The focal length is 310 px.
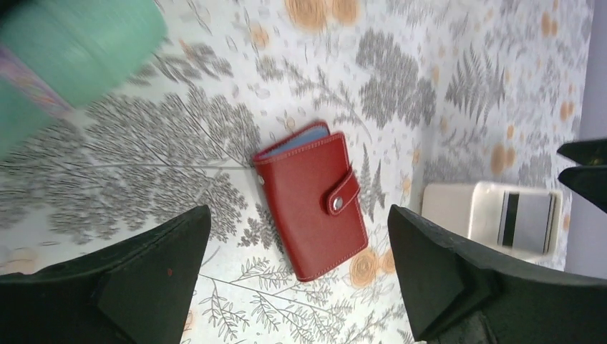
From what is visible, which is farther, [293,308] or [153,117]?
[293,308]

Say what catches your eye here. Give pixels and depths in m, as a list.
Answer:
- striped card [526,221]: 0.449 m
- light blue credit card [297,140]: 0.236 m

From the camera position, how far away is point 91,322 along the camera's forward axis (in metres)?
0.065

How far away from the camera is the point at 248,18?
0.214 m

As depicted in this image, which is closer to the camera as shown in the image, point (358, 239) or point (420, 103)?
point (358, 239)

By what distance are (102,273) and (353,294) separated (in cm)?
26.2

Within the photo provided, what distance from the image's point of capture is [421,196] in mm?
346

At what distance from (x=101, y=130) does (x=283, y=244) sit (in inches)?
5.47

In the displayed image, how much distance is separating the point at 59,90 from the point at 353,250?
21.8cm

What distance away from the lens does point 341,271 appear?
0.930 ft

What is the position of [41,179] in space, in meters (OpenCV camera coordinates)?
(-0.136, 0.002, 0.157)

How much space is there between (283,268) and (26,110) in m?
0.186

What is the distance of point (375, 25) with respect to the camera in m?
0.284

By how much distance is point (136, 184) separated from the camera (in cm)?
18.2

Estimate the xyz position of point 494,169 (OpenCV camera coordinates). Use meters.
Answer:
(0.277, -0.008, 0.445)

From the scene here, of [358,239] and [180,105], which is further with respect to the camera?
[358,239]

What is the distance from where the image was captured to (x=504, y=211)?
0.460 m

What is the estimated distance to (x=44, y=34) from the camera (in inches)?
4.84
